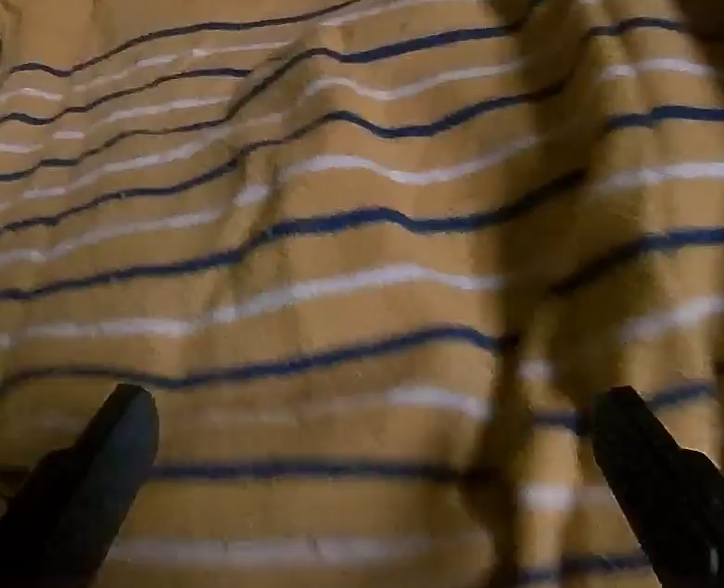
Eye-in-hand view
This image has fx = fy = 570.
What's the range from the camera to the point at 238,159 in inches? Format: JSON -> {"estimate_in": 8}
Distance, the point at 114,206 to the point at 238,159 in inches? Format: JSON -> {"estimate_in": 2}
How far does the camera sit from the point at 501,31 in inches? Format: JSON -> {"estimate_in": 8}
